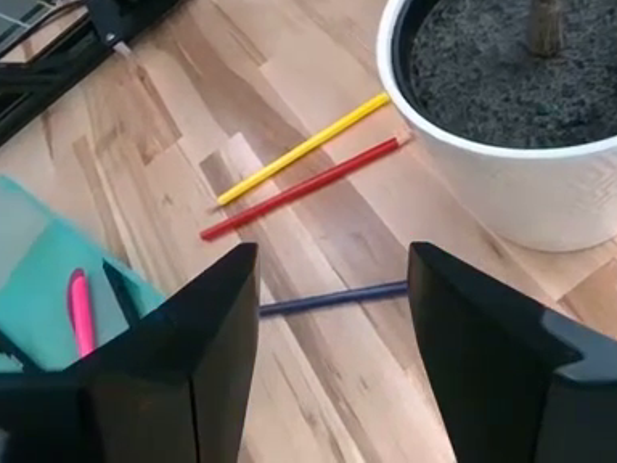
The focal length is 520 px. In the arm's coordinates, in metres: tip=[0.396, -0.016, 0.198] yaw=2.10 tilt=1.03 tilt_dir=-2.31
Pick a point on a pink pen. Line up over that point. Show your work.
Pink pen: at (79, 303)
Where the gripper would land: (494, 417)
Gap right in the image: about -0.283 m
Gap up in the image: about 0.098 m
Image right, in the arm's axes = (cos(yaw), sin(yaw)) = (cos(2.10), sin(2.10)) = (-0.505, 0.863)
Image up, in the arm's axes = (-sin(yaw), cos(yaw)) = (-0.863, -0.505)
Move = gap right * image right + gap up * image up = -0.283 * (-0.505, 0.863) + 0.098 * (-0.863, -0.505) = (0.058, -0.294) m
Target = tip + move = (0.396, -0.016) + (0.058, -0.294) = (0.454, -0.310) m
Distance to move = sqrt(0.058^2 + (-0.294)^2) = 0.300 m
Lined up already (within 0.02 m)? 0.300 >= 0.02, so no
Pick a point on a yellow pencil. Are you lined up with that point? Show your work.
Yellow pencil: at (315, 142)
Where the gripper would land: (494, 417)
Gap right in the image: about -0.086 m
Gap up in the image: about 0.194 m
Image right, in the arm's axes = (cos(yaw), sin(yaw)) = (cos(2.10), sin(2.10)) = (-0.505, 0.863)
Image up, in the arm's axes = (-sin(yaw), cos(yaw)) = (-0.863, -0.505)
Move = gap right * image right + gap up * image up = -0.086 * (-0.505, 0.863) + 0.194 * (-0.863, -0.505) = (-0.124, -0.172) m
Target = tip + move = (0.396, -0.016) + (-0.124, -0.172) = (0.272, -0.188) m
Distance to move = sqrt((-0.124)^2 + (-0.172)^2) = 0.212 m
Lined up (within 0.02 m)? 0.212 >= 0.02, so no
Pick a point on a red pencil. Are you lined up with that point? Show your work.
Red pencil: at (343, 167)
Where the gripper would land: (494, 417)
Gap right in the image: about -0.066 m
Gap up in the image: about 0.166 m
Image right, in the arm's axes = (cos(yaw), sin(yaw)) = (cos(2.10), sin(2.10)) = (-0.505, 0.863)
Image up, in the arm's axes = (-sin(yaw), cos(yaw)) = (-0.863, -0.505)
Move = gap right * image right + gap up * image up = -0.066 * (-0.505, 0.863) + 0.166 * (-0.863, -0.505) = (-0.110, -0.141) m
Target = tip + move = (0.396, -0.016) + (-0.110, -0.141) = (0.286, -0.157) m
Distance to move = sqrt((-0.110)^2 + (-0.141)^2) = 0.179 m
Lined up (within 0.02 m)? 0.179 >= 0.02, so no
